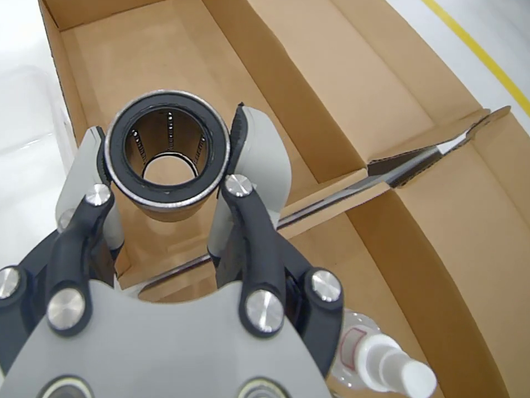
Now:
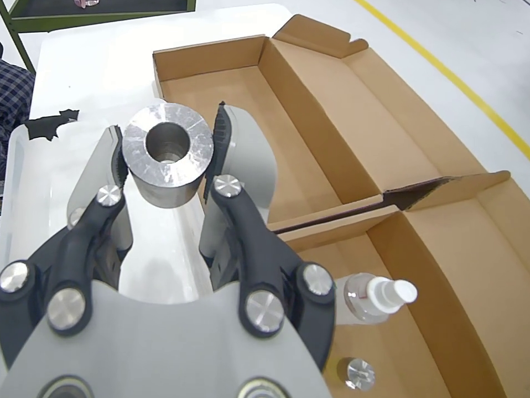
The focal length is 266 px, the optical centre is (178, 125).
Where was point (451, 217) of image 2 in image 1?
[447, 177]
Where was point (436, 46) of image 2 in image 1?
out of view
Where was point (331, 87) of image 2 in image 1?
[293, 14]
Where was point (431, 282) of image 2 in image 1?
[426, 272]
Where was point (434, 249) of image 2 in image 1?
[434, 235]
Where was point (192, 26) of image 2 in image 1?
out of view
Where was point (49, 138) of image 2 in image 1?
out of view
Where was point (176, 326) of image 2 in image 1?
on the gripper
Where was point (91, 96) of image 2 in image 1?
out of view
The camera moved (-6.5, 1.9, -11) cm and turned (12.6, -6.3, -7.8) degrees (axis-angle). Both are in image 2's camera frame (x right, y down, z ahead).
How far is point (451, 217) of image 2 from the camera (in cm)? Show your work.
In image 1: (447, 177)
Lens distortion: too large to triangulate
Depth by eye ≈ 29.2 cm
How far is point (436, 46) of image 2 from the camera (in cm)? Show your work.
In image 1: out of view, so can't triangulate
Depth by eye ≈ 154.0 cm
